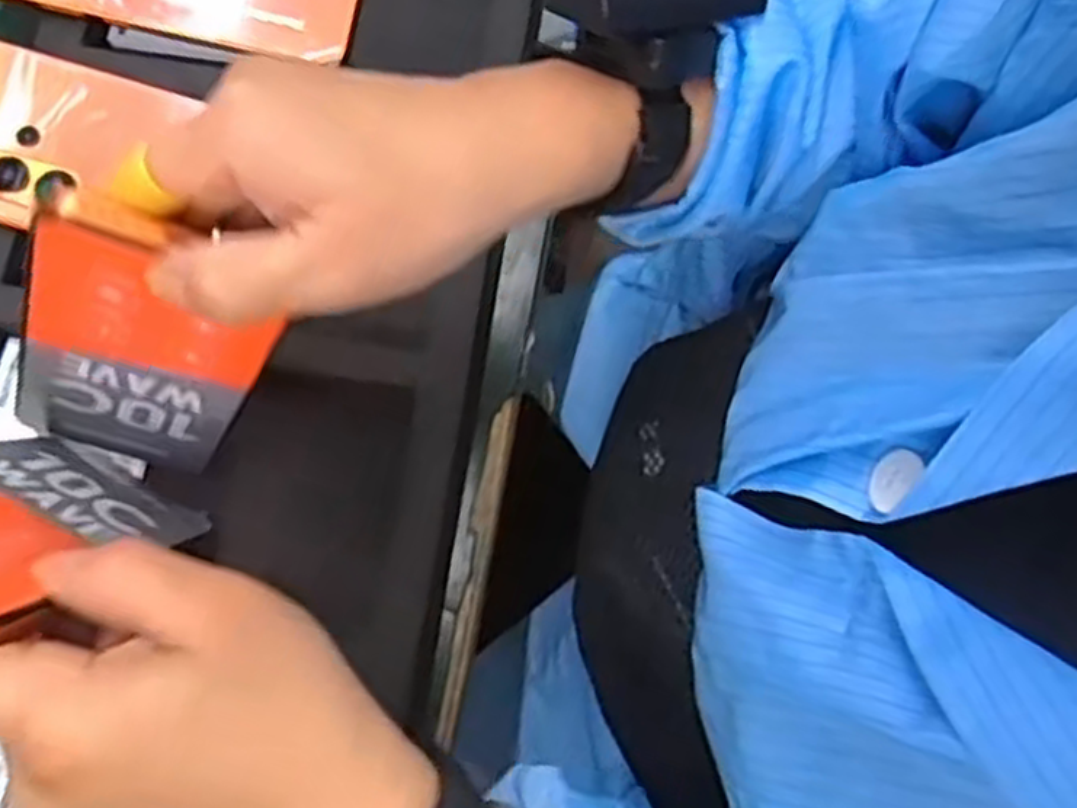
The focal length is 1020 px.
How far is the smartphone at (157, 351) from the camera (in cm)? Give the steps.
Opposite edges: (31, 233), (283, 331)
Physical span across the view ≈ 9.3 cm
Span in the image = √((283 - 31)² + (331 - 233)²) = 270 px
Distance from the camera = focal length · physical span / span in the image = 1020 · 9.3 / 270 = 35.1 cm
